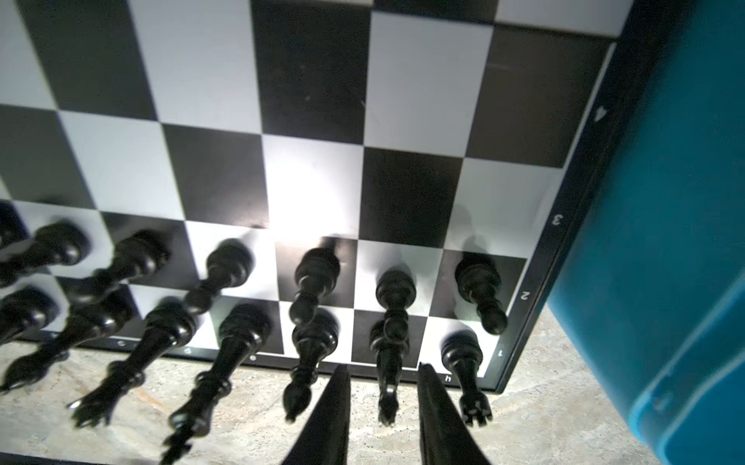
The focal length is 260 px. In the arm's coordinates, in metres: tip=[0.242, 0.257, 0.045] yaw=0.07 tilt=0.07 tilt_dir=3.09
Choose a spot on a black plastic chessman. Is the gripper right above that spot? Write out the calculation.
Black plastic chessman: at (386, 386)
Spot straight below the gripper: (380, 368)
Error right in the image ≈ 0.002 m
Error up in the image ≈ -0.003 m
Image right, in the arm's axes = (cos(yaw), sin(yaw)) = (cos(0.07), sin(0.07)) = (0.998, 0.070)
Image up, in the arm's axes = (-sin(yaw), cos(yaw)) = (-0.070, 0.998)
Move = error right · image right + error up · image up = 0.002 · (0.998, 0.070) + (-0.003) · (-0.070, 0.998) = (0.002, -0.003) m
Target = tip + move = (0.242, 0.257) + (0.002, -0.003) = (0.244, 0.254) m
Length of the move = √(0.002² + (-0.003)²) = 0.004 m
Lined up (within 0.02 m)? 0.004 < 0.02, so yes
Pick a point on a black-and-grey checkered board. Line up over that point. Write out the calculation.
Black-and-grey checkered board: at (314, 181)
Spot straight below the gripper: (380, 368)
Error right in the image ≈ -0.023 m
Error up in the image ≈ 0.062 m
Image right, in the arm's axes = (cos(yaw), sin(yaw)) = (cos(0.07), sin(0.07)) = (0.998, 0.070)
Image up, in the arm's axes = (-sin(yaw), cos(yaw)) = (-0.070, 0.998)
Move = error right · image right + error up · image up = -0.023 · (0.998, 0.070) + 0.062 · (-0.070, 0.998) = (-0.027, 0.060) m
Target = tip + move = (0.242, 0.257) + (-0.027, 0.060) = (0.215, 0.317) m
Length of the move = √((-0.027)² + 0.060²) = 0.066 m
Lined up already (within 0.02 m)? 0.066 ≥ 0.02, so no
